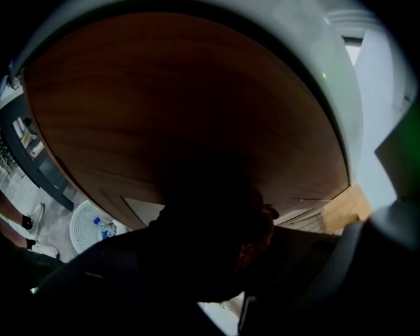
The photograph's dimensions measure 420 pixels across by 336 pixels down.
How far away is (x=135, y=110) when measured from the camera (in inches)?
1.60

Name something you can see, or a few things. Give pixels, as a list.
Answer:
- brown wooden cabinet door [183, 112]
- white basket [76, 237]

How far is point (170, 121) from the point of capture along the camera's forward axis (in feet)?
0.173
